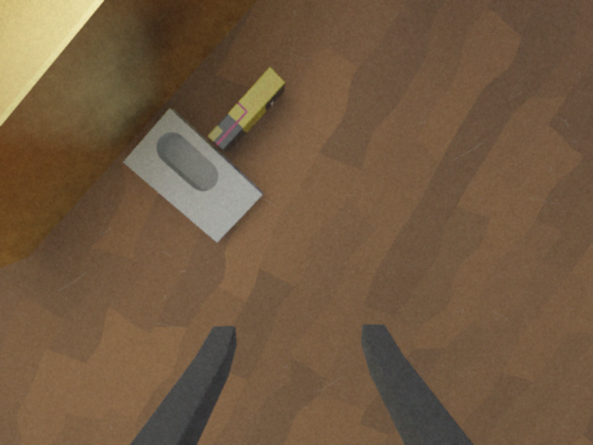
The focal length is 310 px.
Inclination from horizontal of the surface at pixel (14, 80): 0°
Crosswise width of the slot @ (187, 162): 29 mm
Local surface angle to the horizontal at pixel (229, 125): 0°
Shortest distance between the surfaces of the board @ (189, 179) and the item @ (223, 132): 7 mm
